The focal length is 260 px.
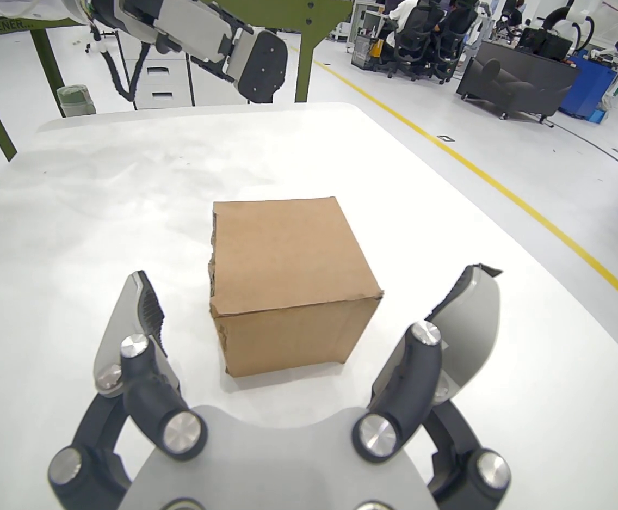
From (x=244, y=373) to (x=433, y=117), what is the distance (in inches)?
122.31

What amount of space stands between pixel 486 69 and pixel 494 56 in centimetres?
14.4

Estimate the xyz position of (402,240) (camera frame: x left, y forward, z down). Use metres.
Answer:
(-0.094, 0.276, -0.015)

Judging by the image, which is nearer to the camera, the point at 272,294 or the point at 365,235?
the point at 272,294

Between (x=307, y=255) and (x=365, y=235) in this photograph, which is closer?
(x=307, y=255)

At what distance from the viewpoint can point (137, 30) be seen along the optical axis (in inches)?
6.76

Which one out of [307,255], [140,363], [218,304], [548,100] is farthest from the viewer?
[548,100]

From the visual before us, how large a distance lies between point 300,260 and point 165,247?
0.17m

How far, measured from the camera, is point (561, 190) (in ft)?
6.17

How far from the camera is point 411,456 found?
0.15 meters

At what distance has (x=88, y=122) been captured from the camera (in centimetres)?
41.1

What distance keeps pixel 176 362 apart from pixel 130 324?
0.328 feet

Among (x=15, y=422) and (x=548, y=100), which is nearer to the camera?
(x=15, y=422)

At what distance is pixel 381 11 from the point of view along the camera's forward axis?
3.71m

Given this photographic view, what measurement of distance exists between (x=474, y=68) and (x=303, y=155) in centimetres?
392.2

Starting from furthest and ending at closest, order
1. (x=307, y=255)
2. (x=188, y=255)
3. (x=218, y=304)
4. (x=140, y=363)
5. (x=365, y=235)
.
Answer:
(x=365, y=235) → (x=188, y=255) → (x=307, y=255) → (x=218, y=304) → (x=140, y=363)

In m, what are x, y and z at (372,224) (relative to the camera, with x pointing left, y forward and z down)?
(-0.065, 0.288, -0.033)

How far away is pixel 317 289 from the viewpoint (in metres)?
0.12

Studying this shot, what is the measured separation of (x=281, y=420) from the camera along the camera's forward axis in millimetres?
153

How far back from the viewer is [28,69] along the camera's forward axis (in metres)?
2.42

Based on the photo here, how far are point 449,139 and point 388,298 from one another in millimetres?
2551

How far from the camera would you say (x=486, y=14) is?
3601mm

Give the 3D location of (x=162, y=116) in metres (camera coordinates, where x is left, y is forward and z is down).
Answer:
(0.267, 0.443, -0.251)
